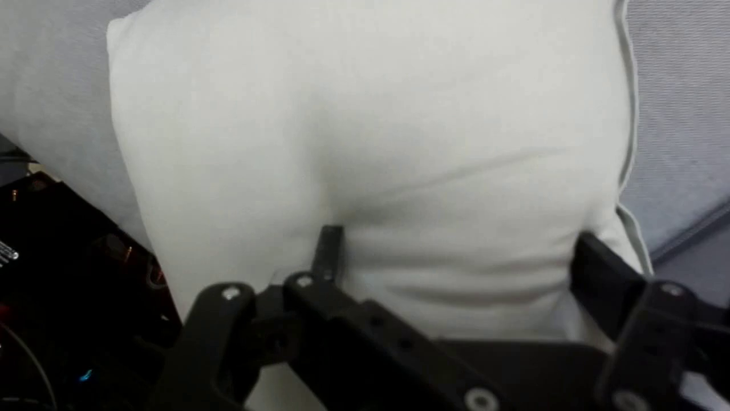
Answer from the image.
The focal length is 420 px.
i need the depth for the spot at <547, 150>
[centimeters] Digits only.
13.9
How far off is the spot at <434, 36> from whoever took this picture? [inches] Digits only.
5.6
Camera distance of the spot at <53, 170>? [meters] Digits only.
0.390
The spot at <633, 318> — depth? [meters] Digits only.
0.096
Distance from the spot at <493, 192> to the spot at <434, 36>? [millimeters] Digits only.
57
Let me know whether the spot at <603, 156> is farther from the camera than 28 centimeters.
nope
